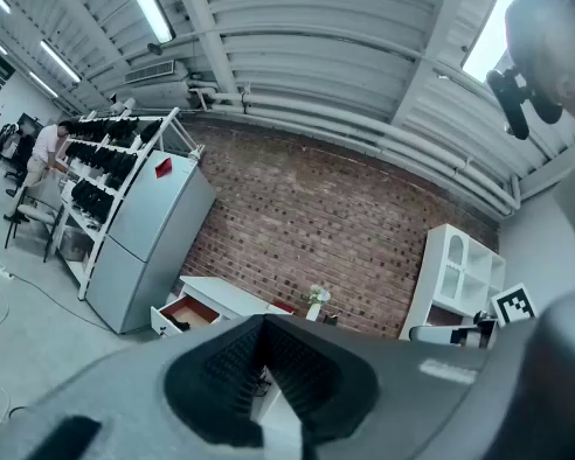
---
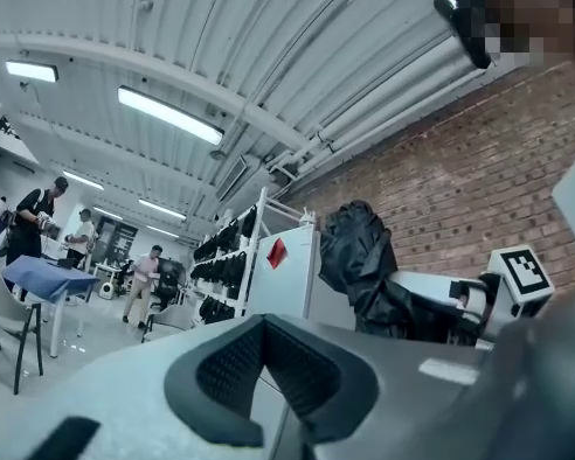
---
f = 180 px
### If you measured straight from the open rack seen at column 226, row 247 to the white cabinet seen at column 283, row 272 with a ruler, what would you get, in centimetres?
113cm.

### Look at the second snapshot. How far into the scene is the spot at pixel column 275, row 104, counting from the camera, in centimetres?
161cm.

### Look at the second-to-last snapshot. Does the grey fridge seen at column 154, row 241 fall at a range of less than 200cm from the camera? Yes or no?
Yes.

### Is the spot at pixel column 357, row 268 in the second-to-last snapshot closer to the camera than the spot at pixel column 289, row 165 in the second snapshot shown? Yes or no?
Yes.

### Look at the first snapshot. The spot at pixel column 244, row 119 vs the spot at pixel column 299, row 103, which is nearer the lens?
The spot at pixel column 299, row 103.

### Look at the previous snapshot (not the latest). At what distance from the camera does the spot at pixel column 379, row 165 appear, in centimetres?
181cm.

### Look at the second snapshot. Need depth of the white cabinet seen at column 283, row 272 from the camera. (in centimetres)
97cm.

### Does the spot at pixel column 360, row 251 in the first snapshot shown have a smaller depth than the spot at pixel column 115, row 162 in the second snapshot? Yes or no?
Yes.

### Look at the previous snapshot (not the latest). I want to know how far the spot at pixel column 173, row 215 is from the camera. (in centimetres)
114cm.

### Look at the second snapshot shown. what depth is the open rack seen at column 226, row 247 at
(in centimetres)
188cm.

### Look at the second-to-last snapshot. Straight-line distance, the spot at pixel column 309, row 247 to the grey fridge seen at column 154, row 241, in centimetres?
127cm.

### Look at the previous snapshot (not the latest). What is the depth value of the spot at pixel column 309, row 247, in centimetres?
160cm.

